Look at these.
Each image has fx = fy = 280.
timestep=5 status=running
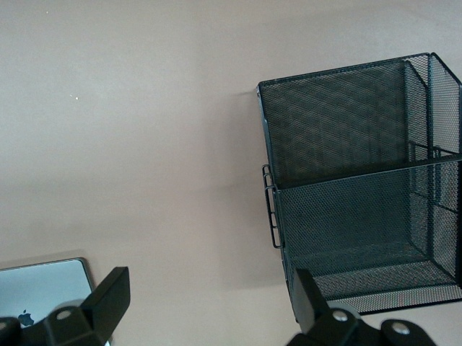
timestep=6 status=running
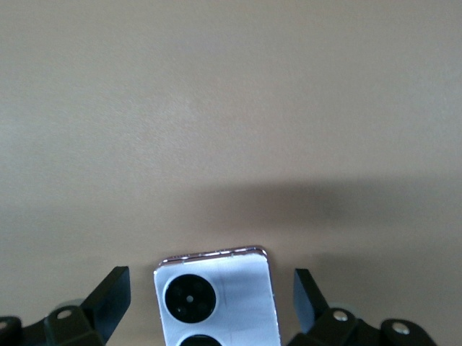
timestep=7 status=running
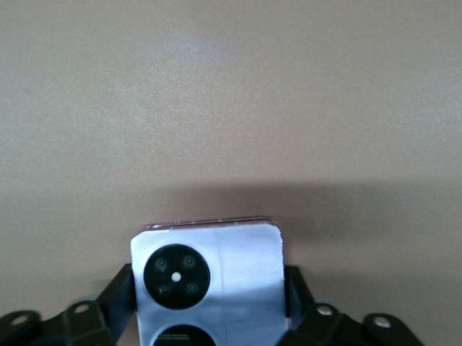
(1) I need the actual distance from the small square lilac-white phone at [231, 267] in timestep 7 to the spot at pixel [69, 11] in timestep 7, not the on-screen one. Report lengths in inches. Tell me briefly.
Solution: Just about 6.2 inches.
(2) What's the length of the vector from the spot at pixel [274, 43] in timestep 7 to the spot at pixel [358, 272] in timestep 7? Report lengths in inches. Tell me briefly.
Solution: It's about 5.1 inches.
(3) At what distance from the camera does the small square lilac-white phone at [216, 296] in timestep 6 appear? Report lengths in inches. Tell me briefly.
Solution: The depth is 6.9 inches.
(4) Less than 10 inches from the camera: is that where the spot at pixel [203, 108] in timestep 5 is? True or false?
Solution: false
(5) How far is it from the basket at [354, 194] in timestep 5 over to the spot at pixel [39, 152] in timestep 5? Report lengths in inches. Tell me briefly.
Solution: The distance is about 22.4 inches.
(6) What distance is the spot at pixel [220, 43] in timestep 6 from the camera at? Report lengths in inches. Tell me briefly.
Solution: That's 7.3 inches.
